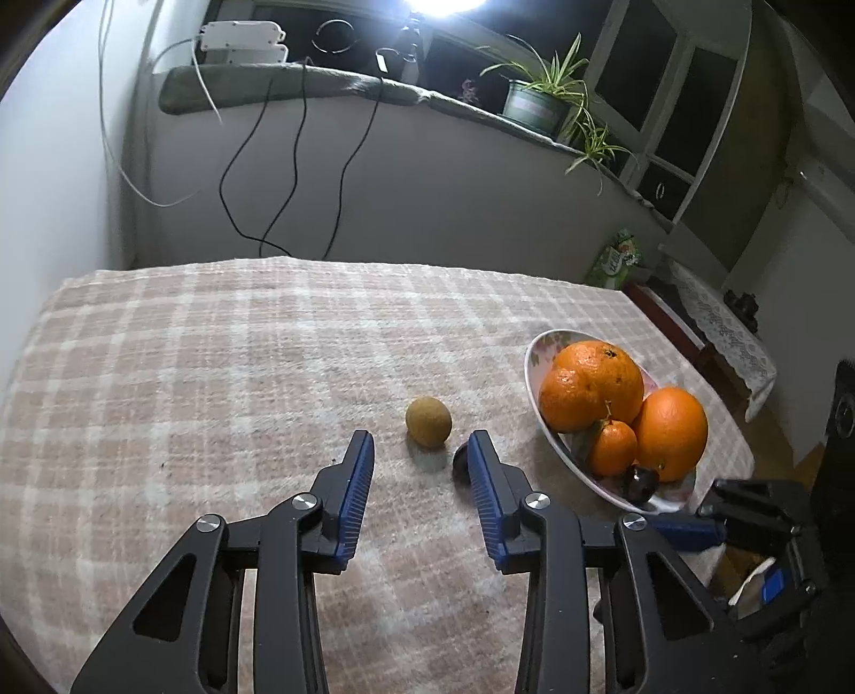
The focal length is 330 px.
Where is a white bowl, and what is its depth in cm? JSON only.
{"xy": [537, 356], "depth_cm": 23.4}
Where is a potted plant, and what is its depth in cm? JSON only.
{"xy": [540, 96], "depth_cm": 52.0}
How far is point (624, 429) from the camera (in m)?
0.170
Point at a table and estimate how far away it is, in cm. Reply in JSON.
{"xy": [214, 374], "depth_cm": 17.0}
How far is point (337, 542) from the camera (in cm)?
7.0
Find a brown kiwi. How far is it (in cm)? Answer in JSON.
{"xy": [428, 422], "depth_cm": 17.6}
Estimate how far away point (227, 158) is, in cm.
36.2
